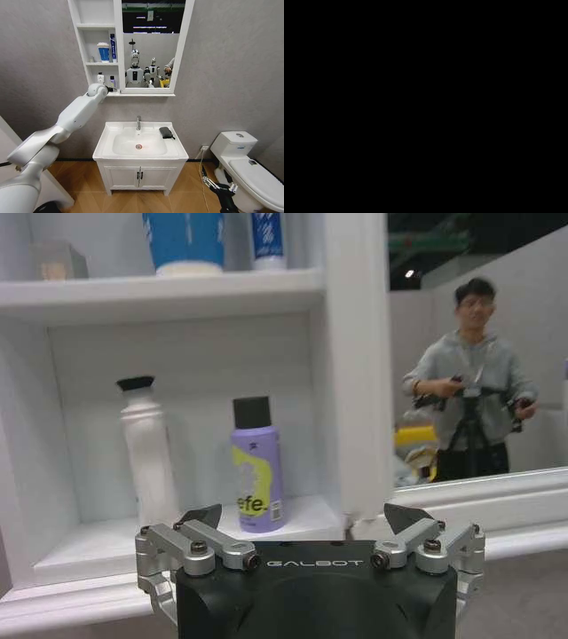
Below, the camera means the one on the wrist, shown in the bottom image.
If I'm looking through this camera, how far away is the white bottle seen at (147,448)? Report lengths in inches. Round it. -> 12 in
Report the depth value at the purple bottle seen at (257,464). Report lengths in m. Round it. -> 0.31 m
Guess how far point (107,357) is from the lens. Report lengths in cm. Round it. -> 36 cm
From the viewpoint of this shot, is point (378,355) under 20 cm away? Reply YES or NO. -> NO
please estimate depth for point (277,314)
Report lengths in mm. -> 373 mm
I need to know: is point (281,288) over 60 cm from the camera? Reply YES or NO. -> NO
